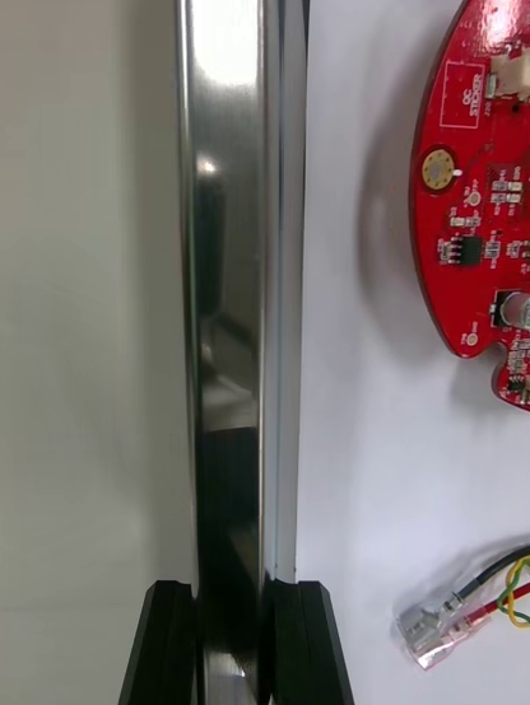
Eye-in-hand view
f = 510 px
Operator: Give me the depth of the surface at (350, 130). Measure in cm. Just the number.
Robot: 11.5
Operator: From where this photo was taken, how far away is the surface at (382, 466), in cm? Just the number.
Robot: 12.7
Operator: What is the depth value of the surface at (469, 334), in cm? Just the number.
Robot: 11.0
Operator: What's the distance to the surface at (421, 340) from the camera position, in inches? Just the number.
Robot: 4.7
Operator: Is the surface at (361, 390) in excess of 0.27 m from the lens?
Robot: No
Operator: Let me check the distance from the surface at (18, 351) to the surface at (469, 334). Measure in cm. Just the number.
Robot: 9.7
